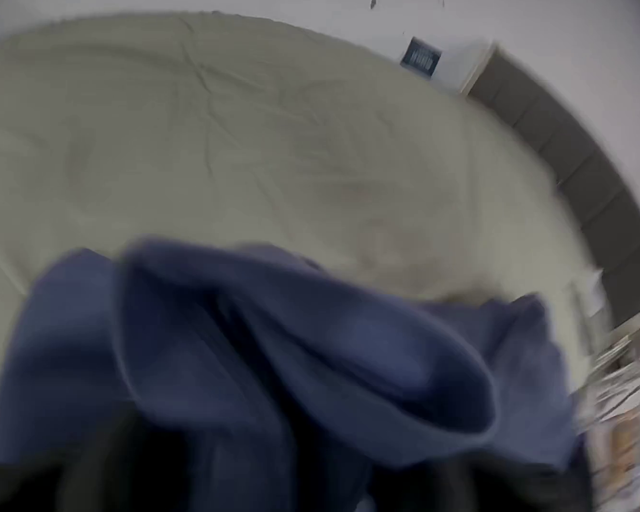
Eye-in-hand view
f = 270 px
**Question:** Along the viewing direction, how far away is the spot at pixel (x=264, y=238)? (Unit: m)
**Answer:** 0.177 meters.

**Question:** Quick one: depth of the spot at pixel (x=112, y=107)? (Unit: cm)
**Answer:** 15.7 centimeters.

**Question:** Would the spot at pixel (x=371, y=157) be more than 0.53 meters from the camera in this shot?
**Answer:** No.

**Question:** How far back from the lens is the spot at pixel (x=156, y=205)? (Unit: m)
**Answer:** 0.144 meters.

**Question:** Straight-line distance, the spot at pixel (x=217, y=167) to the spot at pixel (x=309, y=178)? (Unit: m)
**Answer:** 0.085 meters.

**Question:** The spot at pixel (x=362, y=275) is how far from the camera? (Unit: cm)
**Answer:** 21.3 centimeters.

